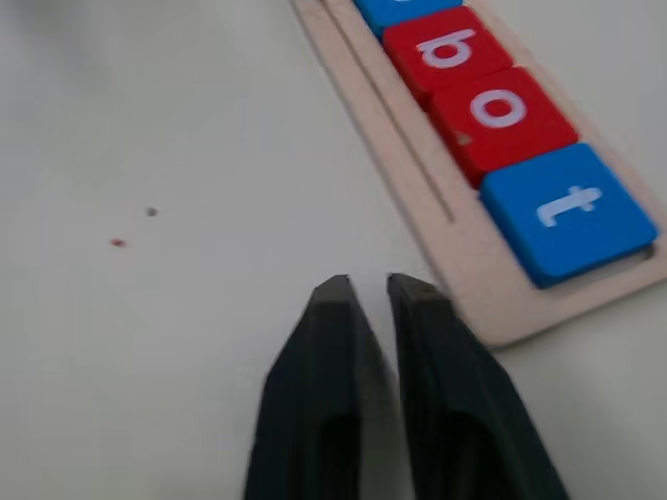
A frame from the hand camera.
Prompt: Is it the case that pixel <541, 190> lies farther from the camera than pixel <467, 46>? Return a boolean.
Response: False

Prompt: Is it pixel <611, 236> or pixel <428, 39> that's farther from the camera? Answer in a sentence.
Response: Of pixel <611, 236> and pixel <428, 39>, the more remote from the camera is pixel <428, 39>.

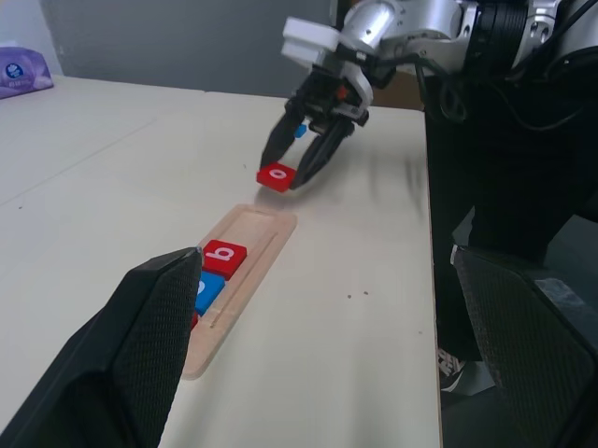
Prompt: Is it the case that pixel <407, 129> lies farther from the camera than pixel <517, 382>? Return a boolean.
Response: True

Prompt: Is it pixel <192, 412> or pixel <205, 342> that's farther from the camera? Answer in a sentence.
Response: Of pixel <192, 412> and pixel <205, 342>, the more remote from the camera is pixel <205, 342>.

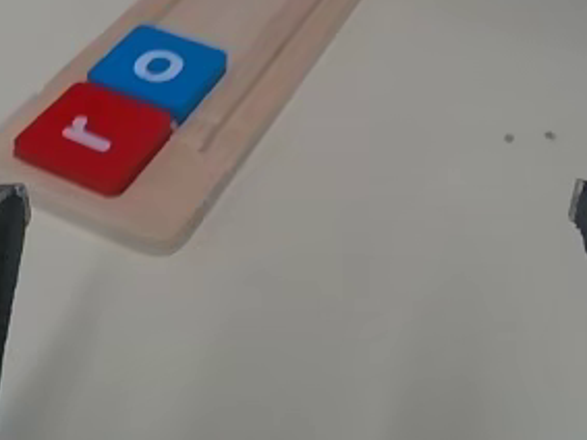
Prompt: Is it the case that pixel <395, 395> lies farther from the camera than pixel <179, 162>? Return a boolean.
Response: False

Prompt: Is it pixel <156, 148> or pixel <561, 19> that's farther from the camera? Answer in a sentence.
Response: Of pixel <156, 148> and pixel <561, 19>, the more remote from the camera is pixel <561, 19>.

